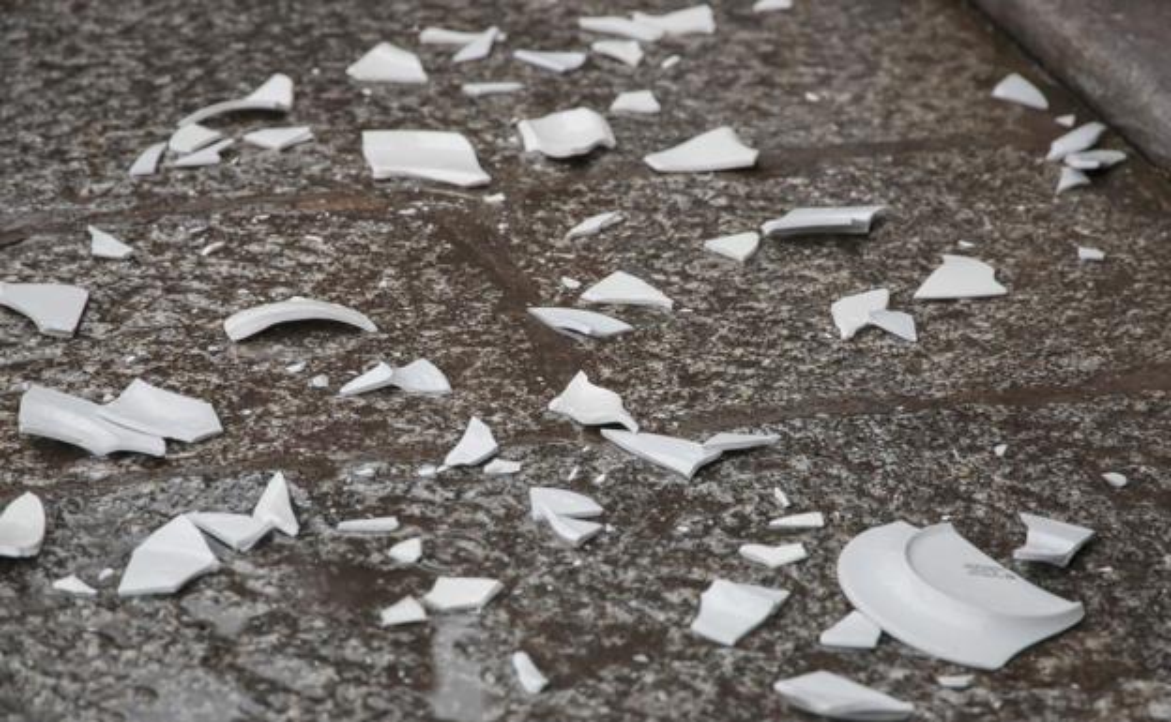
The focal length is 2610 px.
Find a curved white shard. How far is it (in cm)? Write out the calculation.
Position in the image: (948, 595)
Edges: (839, 557), (1057, 632)
Apparent size = √((1057 - 839)² + (632 - 557)²) = 231 px
True size ≈ 15.0 cm
Distance = focal length · true size / apparent size = 2610 · 15.0 / 231 = 169.5 cm
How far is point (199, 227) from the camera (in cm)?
216.7
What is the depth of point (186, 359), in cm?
196.7
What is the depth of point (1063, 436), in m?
1.893
